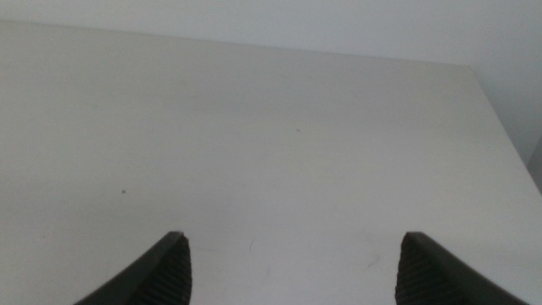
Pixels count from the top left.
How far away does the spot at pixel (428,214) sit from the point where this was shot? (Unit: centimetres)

36.9

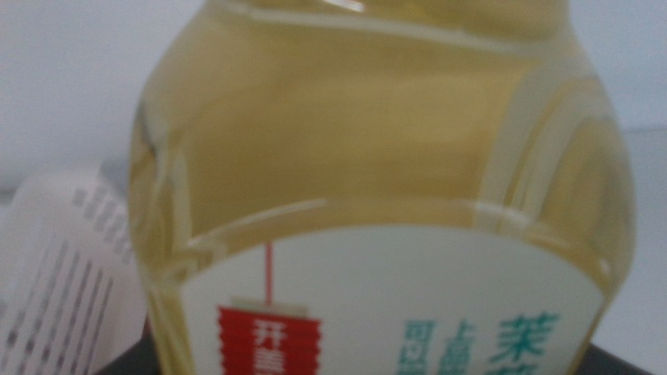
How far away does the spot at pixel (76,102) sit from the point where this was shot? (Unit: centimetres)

45.5

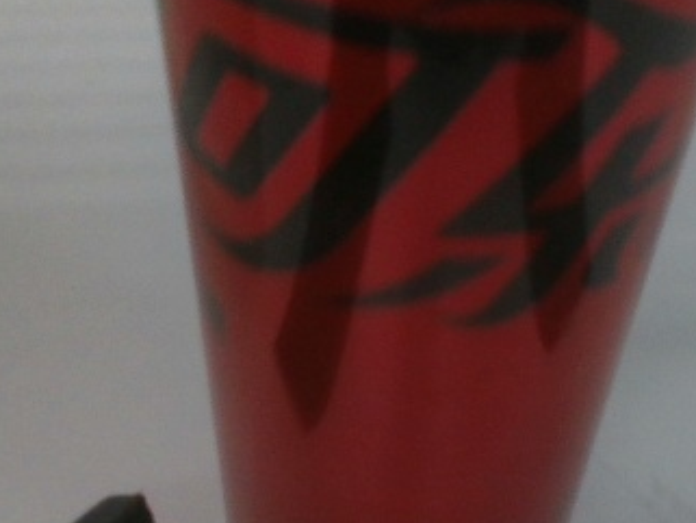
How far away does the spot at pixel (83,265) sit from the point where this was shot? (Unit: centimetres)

22.3

